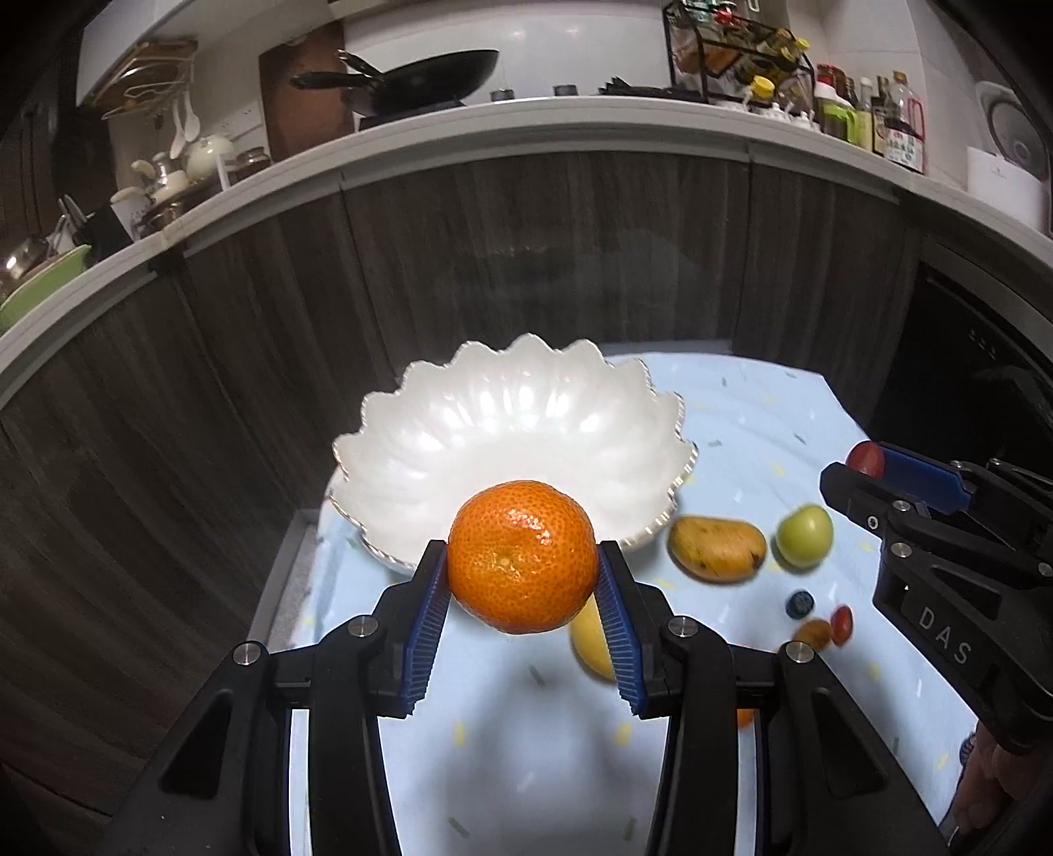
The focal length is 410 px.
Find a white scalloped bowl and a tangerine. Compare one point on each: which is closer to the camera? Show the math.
White scalloped bowl: at (586, 426), depth ≈ 38.6 cm
Tangerine: at (520, 554), depth ≈ 10.0 cm
Compare the depths: 10.0 < 38.6
Answer: tangerine
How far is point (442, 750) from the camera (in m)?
0.189
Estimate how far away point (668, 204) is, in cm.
46.5
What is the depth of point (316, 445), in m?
0.761
